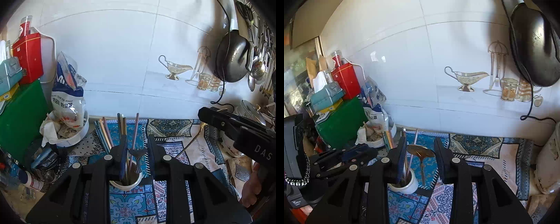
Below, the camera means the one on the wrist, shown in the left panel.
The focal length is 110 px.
Comparing the surface at (136, 109) and the dark fork located at (138, 155), the smaller distance from the camera belongs to the dark fork located at (138, 155).
The vector from the dark fork located at (138, 155) to the surface at (163, 111) has a length of 35.4 cm.
Measured from the camera, the closer of the surface at (131, 101) and the surface at (139, 21) is the surface at (139, 21).
Comparing the surface at (110, 192) and the surface at (173, 110), the more distant object is the surface at (173, 110).
Between the surface at (68, 164) and the surface at (163, 111), the one more in the foreground is the surface at (68, 164).
From the surface at (139, 21) to the surface at (110, 192) it is 52.4 cm.
